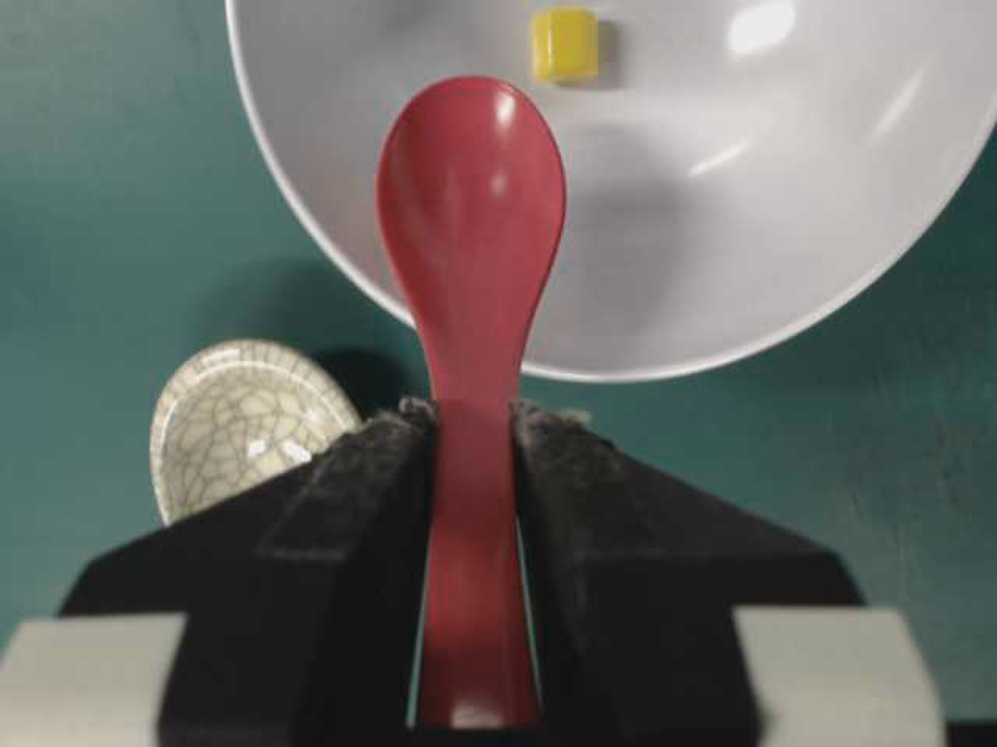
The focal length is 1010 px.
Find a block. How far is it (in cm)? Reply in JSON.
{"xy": [564, 44], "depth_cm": 25.0}
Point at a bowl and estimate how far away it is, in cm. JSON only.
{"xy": [748, 234], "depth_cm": 23.8}
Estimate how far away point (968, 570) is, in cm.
28.1
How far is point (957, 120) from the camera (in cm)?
19.7
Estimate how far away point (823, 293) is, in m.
0.204
